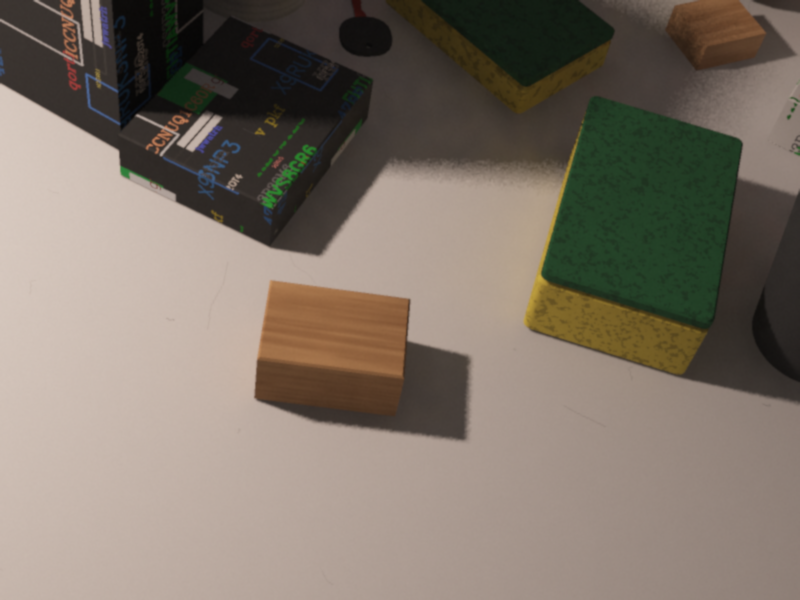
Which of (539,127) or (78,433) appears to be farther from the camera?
(539,127)

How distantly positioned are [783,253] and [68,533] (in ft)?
0.975

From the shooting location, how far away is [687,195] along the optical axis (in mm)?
534

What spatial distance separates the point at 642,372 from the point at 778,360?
0.195 ft

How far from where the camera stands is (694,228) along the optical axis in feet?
1.716

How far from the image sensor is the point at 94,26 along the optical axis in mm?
507

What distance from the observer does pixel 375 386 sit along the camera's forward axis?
1.572ft

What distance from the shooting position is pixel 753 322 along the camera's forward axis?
54.5cm

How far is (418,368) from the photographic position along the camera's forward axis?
1.679 feet

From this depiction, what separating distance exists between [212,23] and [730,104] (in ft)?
0.865

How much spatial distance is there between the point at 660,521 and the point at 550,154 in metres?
0.193

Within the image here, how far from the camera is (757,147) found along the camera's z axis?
0.616 meters

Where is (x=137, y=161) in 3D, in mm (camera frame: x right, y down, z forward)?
(-113, -60, 538)

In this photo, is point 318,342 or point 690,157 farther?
point 690,157

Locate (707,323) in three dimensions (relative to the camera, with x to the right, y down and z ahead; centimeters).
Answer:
(12.2, 0.9, 49.5)

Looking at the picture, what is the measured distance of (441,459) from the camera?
0.488 meters
